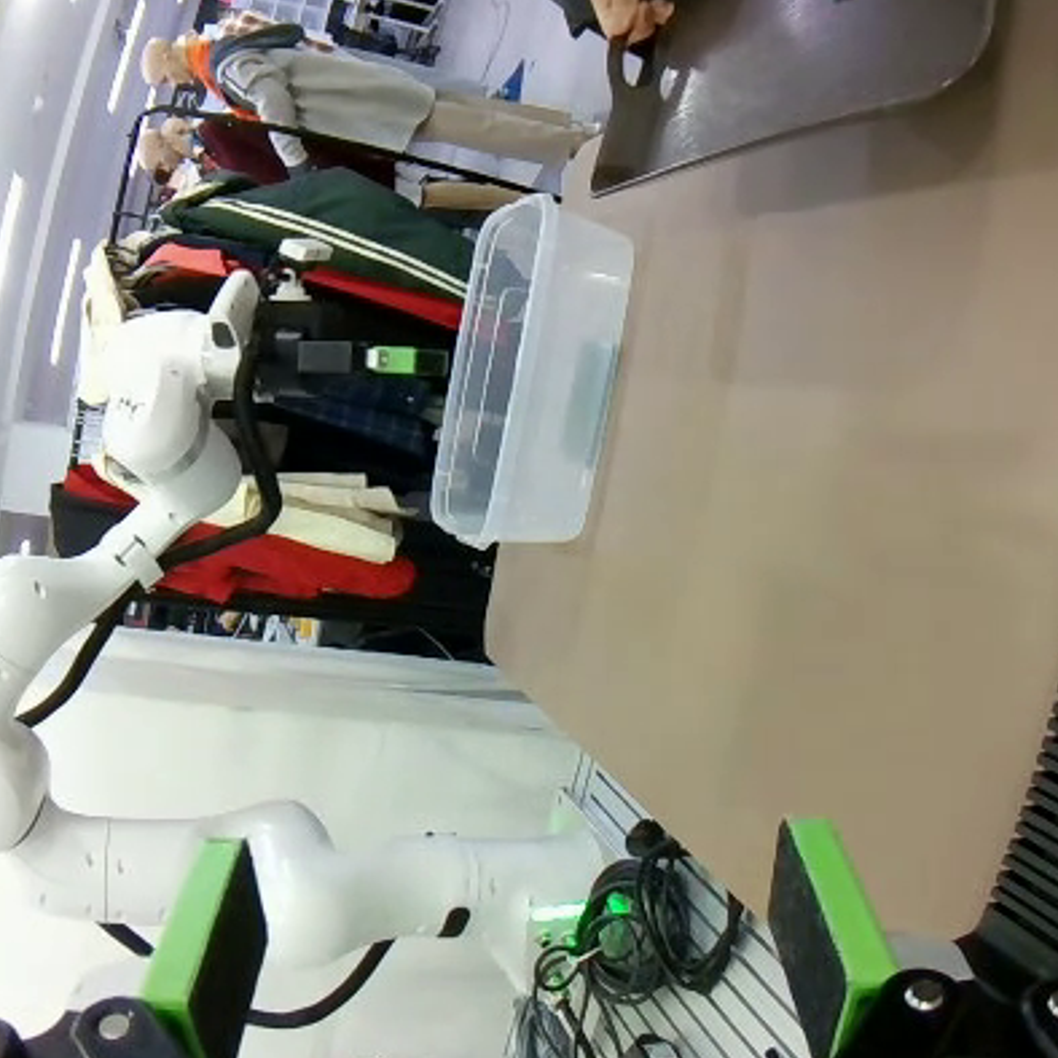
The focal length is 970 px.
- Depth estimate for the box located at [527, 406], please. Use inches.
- around 32.3 in
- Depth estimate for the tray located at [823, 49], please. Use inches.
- around 19.4 in
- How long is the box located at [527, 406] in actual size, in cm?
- around 29.4 cm
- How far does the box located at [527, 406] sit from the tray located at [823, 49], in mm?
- around 402 mm
